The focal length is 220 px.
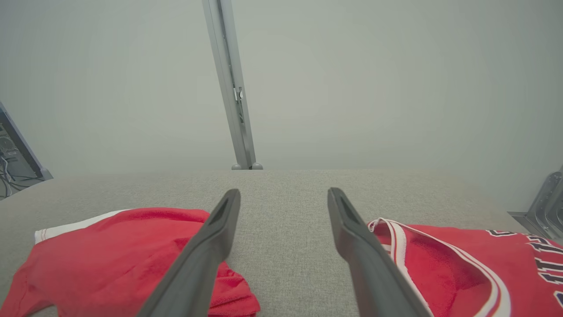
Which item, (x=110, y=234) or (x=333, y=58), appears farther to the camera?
(x=333, y=58)

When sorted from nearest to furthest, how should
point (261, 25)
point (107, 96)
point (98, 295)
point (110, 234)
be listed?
1. point (98, 295)
2. point (110, 234)
3. point (261, 25)
4. point (107, 96)

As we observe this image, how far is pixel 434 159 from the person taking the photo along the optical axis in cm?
67.3

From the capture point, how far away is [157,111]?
0.74 meters

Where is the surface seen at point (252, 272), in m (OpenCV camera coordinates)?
(-0.033, 0.109, 0.245)

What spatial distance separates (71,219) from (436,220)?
0.58 m

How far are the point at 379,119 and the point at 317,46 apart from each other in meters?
0.27

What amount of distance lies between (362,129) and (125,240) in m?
0.64

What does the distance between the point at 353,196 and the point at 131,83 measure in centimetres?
78.2

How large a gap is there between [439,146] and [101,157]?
1.25 metres

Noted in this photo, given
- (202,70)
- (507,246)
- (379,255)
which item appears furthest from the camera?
(202,70)

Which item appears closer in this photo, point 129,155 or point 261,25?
point 261,25

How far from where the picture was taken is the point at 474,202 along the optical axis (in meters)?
0.34

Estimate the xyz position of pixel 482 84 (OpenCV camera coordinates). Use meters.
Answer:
(0.528, -0.241, 0.546)

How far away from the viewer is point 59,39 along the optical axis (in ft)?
2.16

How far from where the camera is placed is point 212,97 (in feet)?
2.26

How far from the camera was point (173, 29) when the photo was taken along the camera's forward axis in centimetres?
60.3

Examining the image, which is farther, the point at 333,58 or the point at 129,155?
the point at 129,155

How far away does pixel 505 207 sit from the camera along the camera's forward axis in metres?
0.70

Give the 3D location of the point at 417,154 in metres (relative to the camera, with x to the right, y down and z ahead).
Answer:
(0.426, -0.069, 0.675)

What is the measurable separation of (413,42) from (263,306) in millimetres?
665

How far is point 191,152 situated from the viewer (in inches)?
31.77

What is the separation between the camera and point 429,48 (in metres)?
0.53
